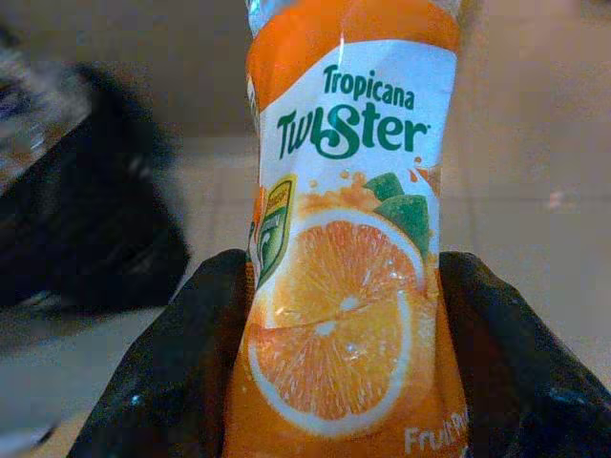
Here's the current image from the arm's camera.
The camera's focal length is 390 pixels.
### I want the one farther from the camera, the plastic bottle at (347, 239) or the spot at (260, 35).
The spot at (260, 35).

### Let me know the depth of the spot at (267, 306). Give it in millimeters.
Around 70 millimeters.

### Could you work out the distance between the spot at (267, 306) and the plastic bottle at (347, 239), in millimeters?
Somewhere around 19 millimeters.

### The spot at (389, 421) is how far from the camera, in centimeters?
6.5 centimeters from the camera.

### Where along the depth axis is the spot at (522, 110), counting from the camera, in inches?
Around 33.7 inches.

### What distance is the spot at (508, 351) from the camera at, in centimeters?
Depth: 6.3 centimeters.

